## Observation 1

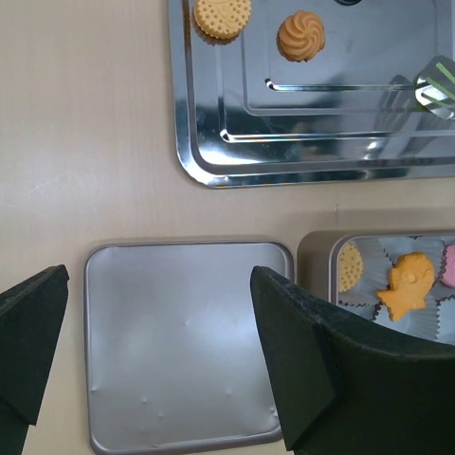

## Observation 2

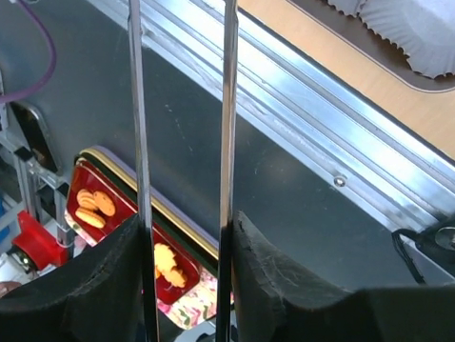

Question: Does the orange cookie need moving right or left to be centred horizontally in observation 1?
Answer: left

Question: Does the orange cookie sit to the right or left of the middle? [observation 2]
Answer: left

